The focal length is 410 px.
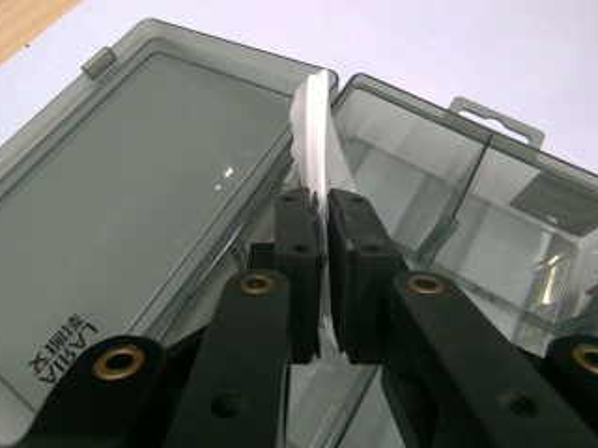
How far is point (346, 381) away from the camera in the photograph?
163 mm

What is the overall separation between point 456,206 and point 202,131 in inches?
5.27

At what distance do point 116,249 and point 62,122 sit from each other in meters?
0.083

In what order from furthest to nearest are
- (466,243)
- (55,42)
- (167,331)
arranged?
(55,42) → (466,243) → (167,331)

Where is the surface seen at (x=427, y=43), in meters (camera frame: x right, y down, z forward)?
(0.078, -0.110, 0.247)

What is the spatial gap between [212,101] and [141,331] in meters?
0.125

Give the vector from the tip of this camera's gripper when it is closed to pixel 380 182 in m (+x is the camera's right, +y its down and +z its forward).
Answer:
(0.032, -0.023, 0.092)

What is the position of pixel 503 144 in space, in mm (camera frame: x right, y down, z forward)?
(85, -33, 170)

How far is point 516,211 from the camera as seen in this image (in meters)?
0.196

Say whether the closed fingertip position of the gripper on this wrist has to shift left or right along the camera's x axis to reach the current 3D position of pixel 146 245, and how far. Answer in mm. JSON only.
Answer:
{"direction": "left", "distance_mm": 79}

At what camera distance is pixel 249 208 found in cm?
19.3

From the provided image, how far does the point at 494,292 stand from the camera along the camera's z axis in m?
0.181

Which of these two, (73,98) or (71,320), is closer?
(71,320)

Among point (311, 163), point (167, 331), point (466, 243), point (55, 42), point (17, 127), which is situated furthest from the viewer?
point (55, 42)

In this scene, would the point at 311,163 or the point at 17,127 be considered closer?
the point at 311,163

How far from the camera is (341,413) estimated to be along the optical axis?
0.519 feet

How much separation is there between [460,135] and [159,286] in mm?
146

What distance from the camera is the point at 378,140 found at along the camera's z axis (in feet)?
0.684

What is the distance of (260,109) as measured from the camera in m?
0.219

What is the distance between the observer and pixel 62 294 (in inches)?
6.91

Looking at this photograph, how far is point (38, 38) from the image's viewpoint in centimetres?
24.6

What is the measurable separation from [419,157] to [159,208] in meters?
0.130

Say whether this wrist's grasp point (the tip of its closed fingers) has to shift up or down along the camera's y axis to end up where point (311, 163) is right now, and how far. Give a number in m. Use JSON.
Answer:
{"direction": "up", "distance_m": 0.019}

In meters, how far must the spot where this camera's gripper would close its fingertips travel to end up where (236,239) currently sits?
0.085

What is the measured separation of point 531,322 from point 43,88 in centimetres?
27.9

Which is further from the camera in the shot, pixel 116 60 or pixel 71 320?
pixel 116 60

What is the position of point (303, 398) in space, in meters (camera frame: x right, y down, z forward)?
(0.002, 0.069, 0.161)
